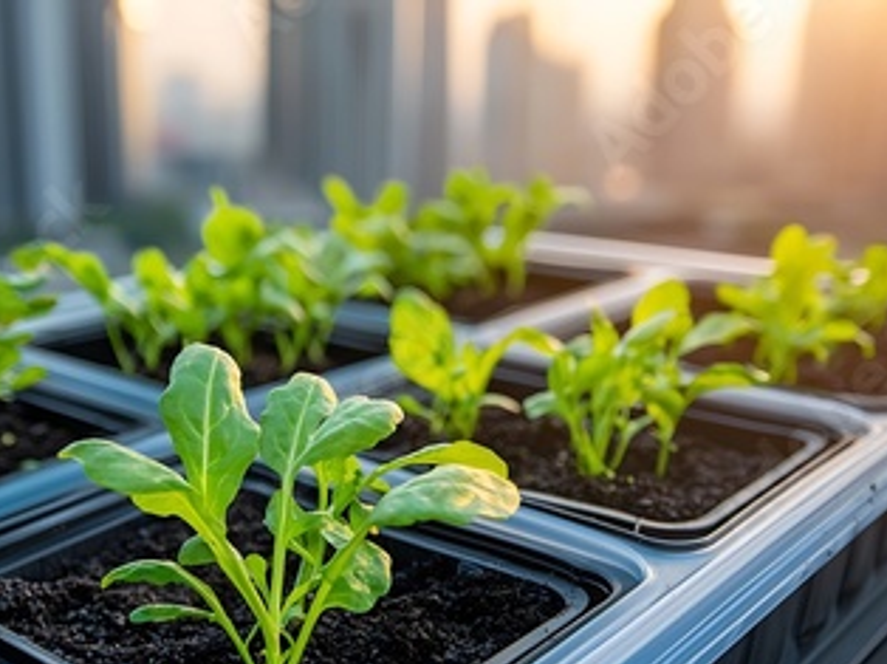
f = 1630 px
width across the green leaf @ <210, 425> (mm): 14
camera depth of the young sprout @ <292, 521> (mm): 277
